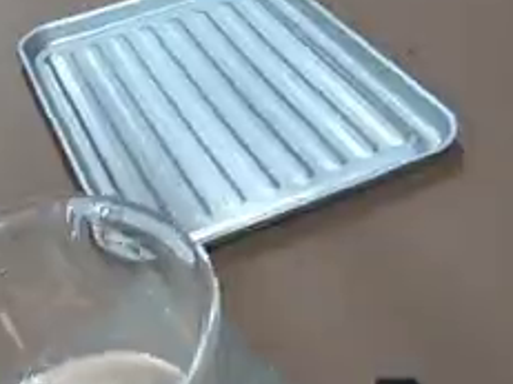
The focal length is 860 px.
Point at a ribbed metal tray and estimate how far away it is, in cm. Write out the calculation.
Position in the image: (212, 103)
Opposite edges: (67, 157), (366, 45)
Size in pixels = √((366 − 67)² + (157 − 45)²) = 319 px
True size ≈ 19.6 cm
Distance = focal length × true size / size in pixels = 860 × 19.6 / 319 = 52.8 cm
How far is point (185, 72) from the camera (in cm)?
55.4
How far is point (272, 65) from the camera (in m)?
0.54
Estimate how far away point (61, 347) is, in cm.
17.5
